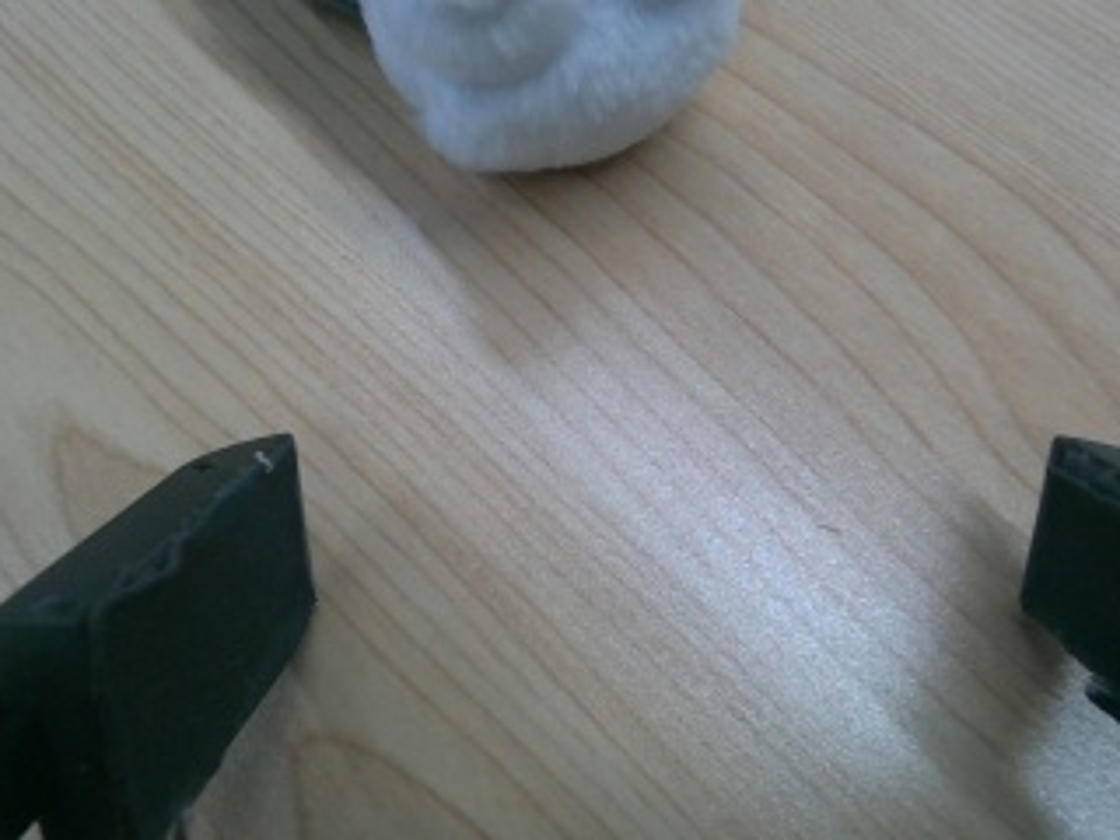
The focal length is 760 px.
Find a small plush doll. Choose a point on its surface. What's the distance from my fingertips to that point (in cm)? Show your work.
Where the fingertips would meet: pixel (657, 463), depth ≈ 11.2 cm
Small plush doll: pixel (540, 82), depth ≈ 9.8 cm
Ahead = object depth − fingertip depth = 9.8 − 11.2 = -1.4 cm
Right of the fingertips ≈ -1.6 cm
Down from the fingertips ≈ -5.0 cm
Straight-line distance = √(ahead² + right² + down²) = √((-1.4)² + (-1.6)² + (-5.0)²) = 5.4 cm
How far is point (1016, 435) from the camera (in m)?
0.108
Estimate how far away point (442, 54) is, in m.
0.095
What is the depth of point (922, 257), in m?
0.120
